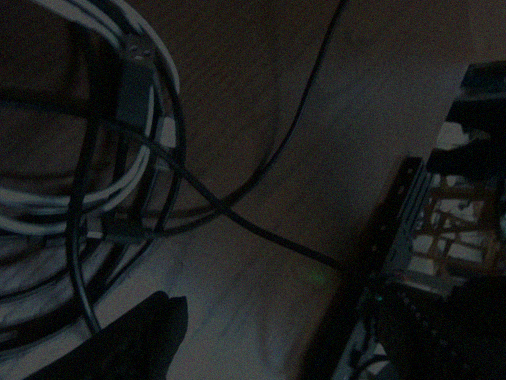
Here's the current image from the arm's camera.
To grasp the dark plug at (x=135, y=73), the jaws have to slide left.
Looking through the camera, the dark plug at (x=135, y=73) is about 15.7 cm away.
